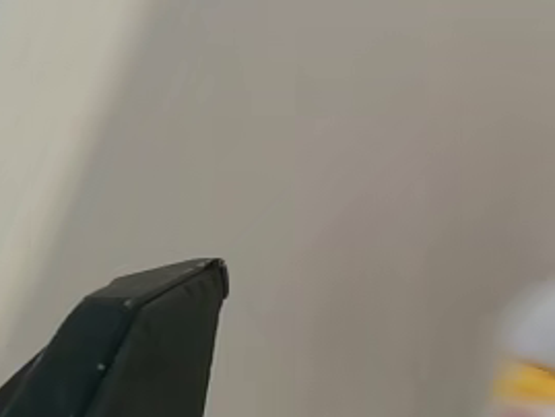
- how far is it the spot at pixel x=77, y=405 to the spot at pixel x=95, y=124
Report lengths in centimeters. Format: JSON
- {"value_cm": 34.1}
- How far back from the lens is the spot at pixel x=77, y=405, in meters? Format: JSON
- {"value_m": 0.069}
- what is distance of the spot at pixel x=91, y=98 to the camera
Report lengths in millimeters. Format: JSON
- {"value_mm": 413}
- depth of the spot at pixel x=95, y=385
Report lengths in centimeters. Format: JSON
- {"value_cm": 7.1}
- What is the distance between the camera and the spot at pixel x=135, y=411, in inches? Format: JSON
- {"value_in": 3.0}
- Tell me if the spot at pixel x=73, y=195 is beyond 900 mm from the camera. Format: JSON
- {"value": false}
